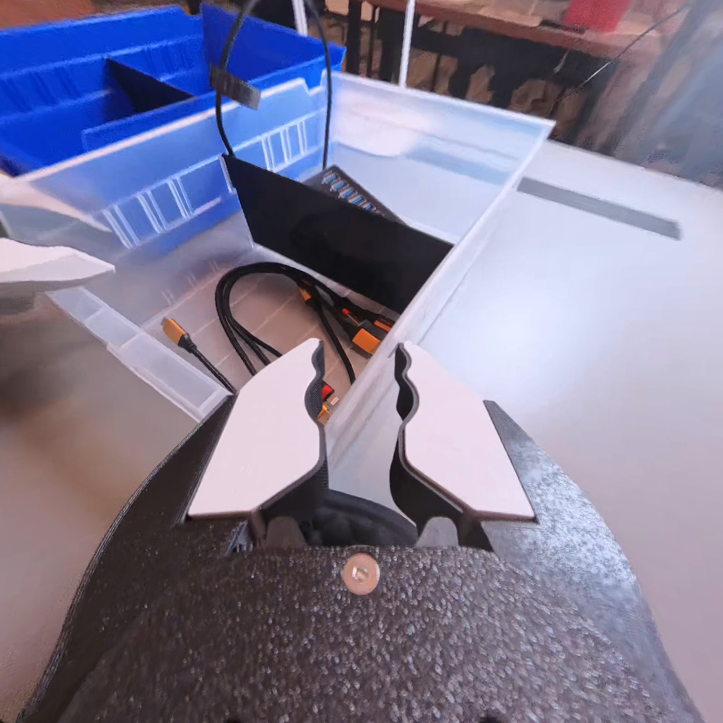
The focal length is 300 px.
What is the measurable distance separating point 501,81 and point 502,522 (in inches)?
91.77

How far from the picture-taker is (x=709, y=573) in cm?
18.0

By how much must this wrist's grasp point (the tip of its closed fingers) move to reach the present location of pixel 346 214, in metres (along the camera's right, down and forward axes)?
(-0.009, -0.090, 0.059)

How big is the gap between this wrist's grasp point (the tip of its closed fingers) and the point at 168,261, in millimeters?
187

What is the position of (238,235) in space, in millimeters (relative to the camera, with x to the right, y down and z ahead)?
(-119, -122, 294)

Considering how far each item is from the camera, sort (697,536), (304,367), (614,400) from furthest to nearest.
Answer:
(614,400)
(697,536)
(304,367)

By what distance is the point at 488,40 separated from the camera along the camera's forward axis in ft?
3.997

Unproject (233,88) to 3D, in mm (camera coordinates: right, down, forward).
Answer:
(-87, -185, 206)

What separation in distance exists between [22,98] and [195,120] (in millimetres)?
237

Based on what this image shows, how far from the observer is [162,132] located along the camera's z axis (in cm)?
18.8

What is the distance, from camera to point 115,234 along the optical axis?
195mm

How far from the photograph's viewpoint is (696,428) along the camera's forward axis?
23.3 centimetres

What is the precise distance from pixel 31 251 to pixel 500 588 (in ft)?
0.783

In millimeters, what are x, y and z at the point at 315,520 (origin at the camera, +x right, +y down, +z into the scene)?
(-24, 84, 160)

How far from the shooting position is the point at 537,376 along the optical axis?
0.245 metres

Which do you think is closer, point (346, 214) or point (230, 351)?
point (346, 214)

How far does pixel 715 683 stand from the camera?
154 mm

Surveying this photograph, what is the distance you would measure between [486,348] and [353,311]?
0.382 ft

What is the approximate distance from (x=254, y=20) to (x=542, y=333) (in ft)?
1.517

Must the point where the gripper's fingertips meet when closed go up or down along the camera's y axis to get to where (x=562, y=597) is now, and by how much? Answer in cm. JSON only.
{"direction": "down", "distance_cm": 4.7}

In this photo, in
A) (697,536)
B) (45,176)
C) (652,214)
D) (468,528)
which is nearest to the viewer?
(468,528)

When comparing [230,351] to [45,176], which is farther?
[230,351]

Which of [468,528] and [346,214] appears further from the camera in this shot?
[346,214]

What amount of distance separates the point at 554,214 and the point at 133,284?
0.449 metres

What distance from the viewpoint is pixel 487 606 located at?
0.151 ft

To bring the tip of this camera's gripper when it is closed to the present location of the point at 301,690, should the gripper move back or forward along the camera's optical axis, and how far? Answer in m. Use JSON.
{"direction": "back", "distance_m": 0.106}

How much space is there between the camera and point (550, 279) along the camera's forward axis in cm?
31.0
